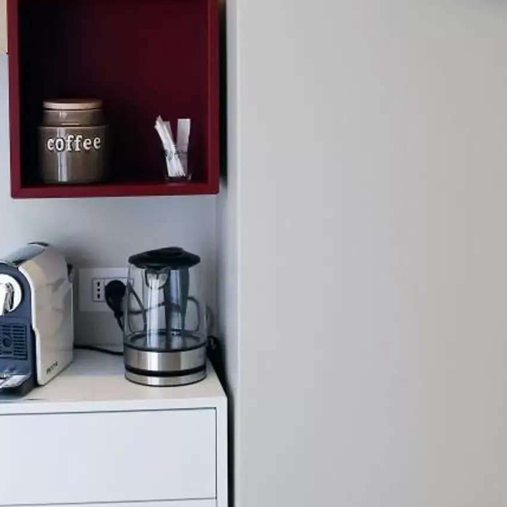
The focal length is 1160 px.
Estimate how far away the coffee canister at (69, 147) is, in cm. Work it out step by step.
Edges: (73, 99), (73, 185)
Actual span: about 15.0 cm
Apparent span = 185 - 99 = 86 px
Depth = focal length * actual span / apparent span = 1160 * 15.0 / 86 = 202.3 cm
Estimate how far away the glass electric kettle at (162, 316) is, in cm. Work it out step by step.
Edges: (157, 248), (157, 385)
Actual span: about 23.9 cm
Apparent span = 385 - 248 = 137 px
Depth = focal length * actual span / apparent span = 1160 * 23.9 / 137 = 202.4 cm
